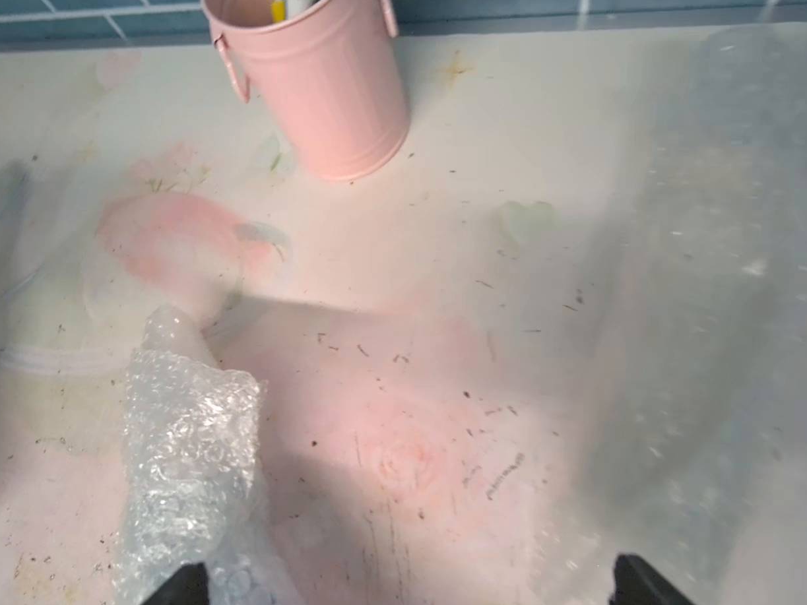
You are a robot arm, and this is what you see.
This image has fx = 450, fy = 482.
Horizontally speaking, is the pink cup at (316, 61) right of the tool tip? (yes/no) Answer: No.
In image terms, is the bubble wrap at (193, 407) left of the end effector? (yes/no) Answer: Yes.
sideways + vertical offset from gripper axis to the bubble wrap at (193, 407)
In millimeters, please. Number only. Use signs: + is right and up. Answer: [-103, -45]
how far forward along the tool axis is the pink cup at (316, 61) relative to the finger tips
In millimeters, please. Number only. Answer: 215
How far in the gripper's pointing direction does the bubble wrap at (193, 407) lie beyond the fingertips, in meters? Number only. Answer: 0.116
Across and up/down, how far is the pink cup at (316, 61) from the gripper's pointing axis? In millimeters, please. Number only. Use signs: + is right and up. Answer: [-47, 99]
